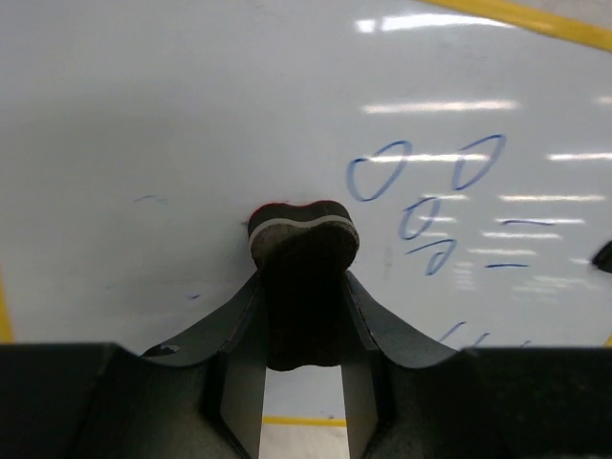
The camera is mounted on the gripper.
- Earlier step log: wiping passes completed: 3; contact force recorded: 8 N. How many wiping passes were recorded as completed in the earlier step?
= The earlier step recorded 3 completed wiping passes.
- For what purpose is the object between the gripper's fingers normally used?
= Wiping marker ink off a whiteboard
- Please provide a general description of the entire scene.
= A dark gripper holds a dark eraser with a pale stripe over a glossy white board with yellow edging. Blue loops and short strokes are drawn on the board, mainly on the right side, and bright light reflections appear across its surface. Part of another dark object is visible at the right edge.
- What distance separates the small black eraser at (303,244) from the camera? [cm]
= 13.5
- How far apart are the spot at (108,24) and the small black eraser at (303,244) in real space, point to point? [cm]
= 9.2
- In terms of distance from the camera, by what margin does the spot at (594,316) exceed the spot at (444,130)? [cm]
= 5.0
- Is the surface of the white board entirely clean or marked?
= Marked with blue strokes
